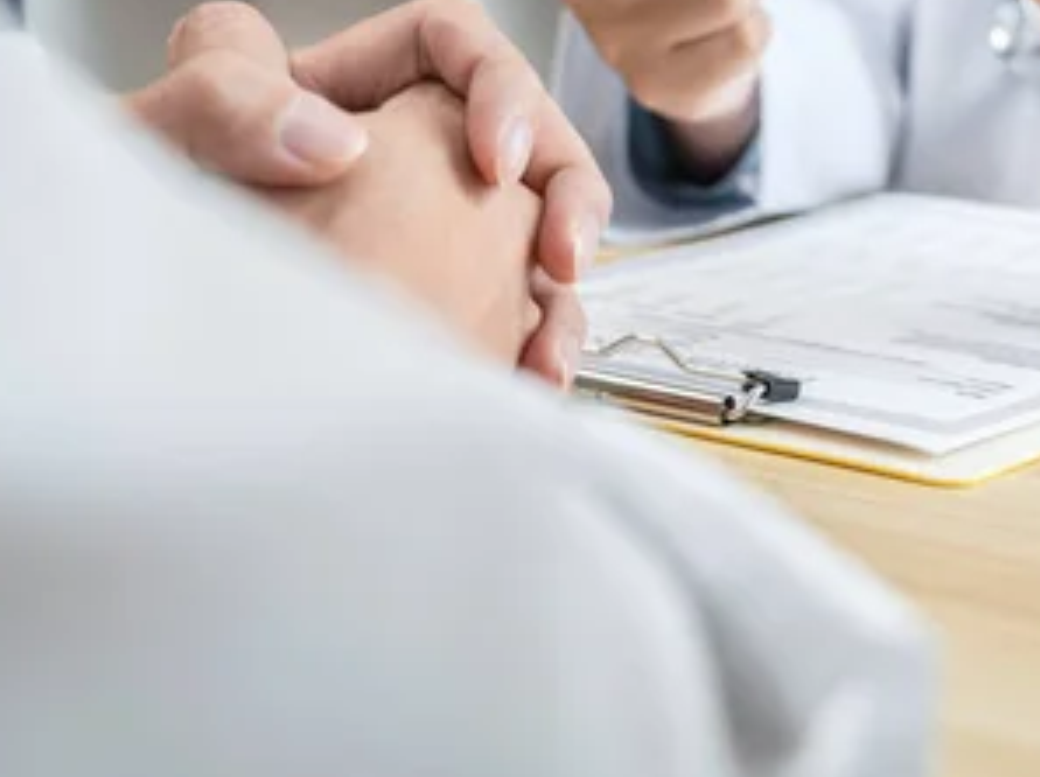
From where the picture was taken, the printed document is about 947 millimeters away.
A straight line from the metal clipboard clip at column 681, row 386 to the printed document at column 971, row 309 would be 143 millimeters long.
